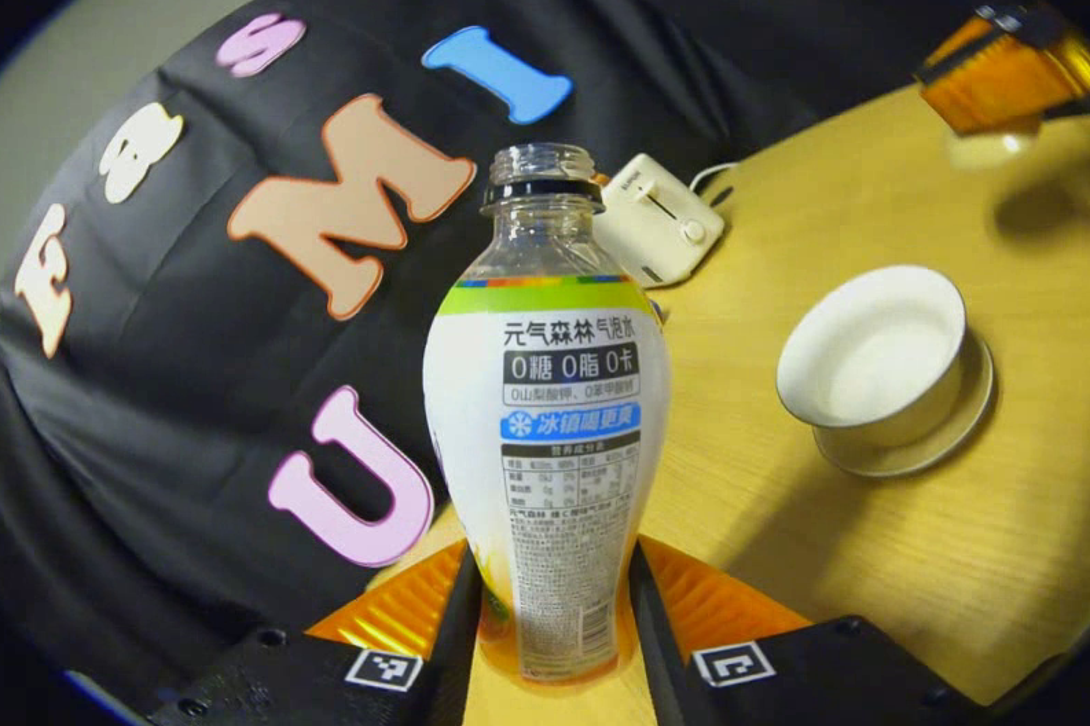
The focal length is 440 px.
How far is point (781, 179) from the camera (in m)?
0.567
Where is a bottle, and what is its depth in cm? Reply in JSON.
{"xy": [545, 341], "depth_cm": 8.1}
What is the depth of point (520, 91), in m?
0.731
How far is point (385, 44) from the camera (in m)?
0.636
